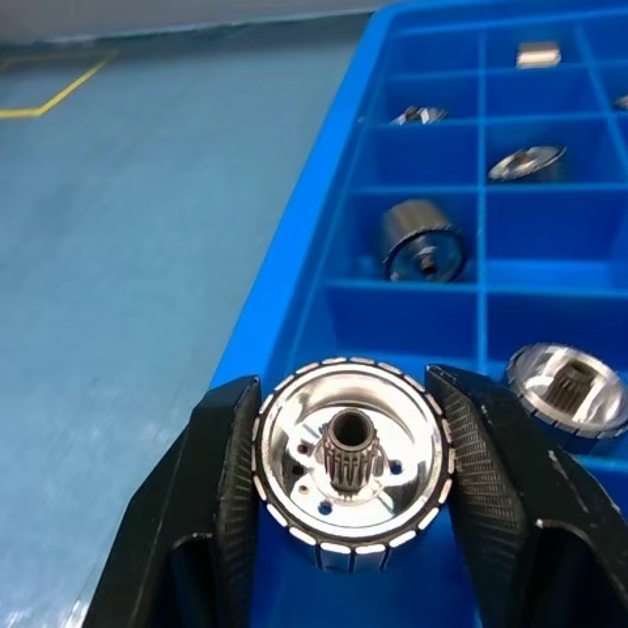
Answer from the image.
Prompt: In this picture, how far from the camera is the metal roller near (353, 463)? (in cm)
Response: Depth: 8.3 cm.

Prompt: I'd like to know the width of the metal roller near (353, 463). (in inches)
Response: Approximately 1.4 in.

